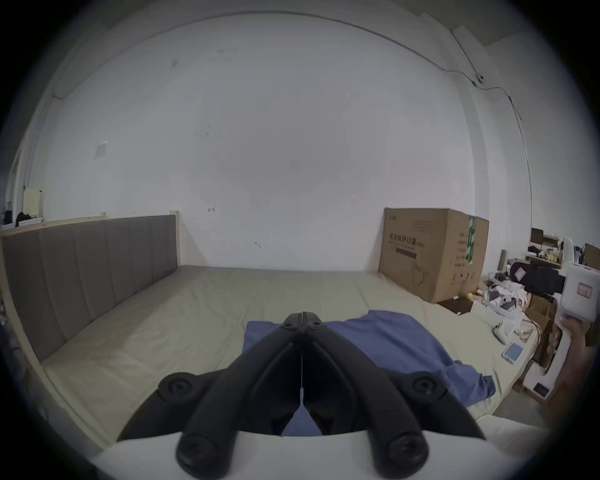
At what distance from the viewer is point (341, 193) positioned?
3.976 ft

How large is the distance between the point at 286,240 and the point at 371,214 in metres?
0.66

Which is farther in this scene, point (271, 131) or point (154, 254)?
point (271, 131)

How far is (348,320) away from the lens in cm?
61.6

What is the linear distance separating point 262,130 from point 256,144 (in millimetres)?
117

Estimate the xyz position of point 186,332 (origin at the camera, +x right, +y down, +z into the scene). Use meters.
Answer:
(-0.366, 0.295, 0.447)

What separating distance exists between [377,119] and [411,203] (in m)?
0.76

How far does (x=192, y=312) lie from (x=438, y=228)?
46.75 inches

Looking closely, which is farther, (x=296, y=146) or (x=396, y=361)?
(x=296, y=146)

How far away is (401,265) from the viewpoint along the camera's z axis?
1.05 m

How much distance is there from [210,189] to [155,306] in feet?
2.70

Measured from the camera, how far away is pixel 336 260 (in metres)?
1.28

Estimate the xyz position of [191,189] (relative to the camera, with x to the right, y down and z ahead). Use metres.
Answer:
(-0.759, -0.360, 1.055)

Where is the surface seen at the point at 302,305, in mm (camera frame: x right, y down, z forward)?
(8, 278, 729)

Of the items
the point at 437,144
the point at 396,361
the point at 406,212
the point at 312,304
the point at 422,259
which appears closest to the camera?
the point at 396,361

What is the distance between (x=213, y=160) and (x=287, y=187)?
21.83 inches

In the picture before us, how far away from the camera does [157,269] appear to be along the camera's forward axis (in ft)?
2.62

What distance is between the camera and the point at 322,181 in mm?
1180

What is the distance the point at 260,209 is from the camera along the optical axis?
1.15m

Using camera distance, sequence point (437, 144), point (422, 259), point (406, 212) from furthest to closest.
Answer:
point (437, 144)
point (406, 212)
point (422, 259)

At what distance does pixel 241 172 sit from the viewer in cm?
109.4

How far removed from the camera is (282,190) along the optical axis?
1.15m

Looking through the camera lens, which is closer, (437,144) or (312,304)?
(312,304)
